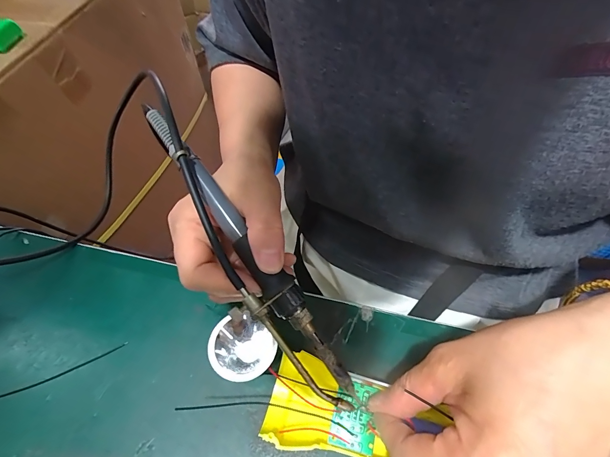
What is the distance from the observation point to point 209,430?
205 millimetres

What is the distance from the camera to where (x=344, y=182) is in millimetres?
254

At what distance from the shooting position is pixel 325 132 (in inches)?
9.42

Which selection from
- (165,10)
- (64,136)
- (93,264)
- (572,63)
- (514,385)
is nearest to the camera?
(514,385)

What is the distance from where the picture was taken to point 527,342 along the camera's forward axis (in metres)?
0.135

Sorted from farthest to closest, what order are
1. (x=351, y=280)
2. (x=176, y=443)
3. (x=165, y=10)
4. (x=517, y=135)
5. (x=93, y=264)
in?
(x=165, y=10), (x=351, y=280), (x=93, y=264), (x=176, y=443), (x=517, y=135)

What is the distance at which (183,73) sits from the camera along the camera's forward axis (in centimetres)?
67.6

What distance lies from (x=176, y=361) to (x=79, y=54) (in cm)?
47.2

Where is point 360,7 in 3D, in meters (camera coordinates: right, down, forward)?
(0.034, -0.134, 0.196)

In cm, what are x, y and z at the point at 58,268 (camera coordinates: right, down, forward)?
(-21.1, 3.5, 27.2)

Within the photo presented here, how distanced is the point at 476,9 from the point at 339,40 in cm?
7.7

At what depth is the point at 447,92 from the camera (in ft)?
0.643

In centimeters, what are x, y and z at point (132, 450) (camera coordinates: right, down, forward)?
(-11.0, 14.1, 19.9)

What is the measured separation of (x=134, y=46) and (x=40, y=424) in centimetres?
57.2

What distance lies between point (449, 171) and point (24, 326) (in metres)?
0.330

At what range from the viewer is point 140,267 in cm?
26.6

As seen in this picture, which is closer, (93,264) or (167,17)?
(93,264)

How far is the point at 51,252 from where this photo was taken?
0.869 feet

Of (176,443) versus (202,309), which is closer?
(176,443)

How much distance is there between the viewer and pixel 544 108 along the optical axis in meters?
0.160

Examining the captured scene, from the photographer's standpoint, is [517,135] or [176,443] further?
[176,443]

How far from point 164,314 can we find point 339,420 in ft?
0.499

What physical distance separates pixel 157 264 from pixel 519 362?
0.254 metres
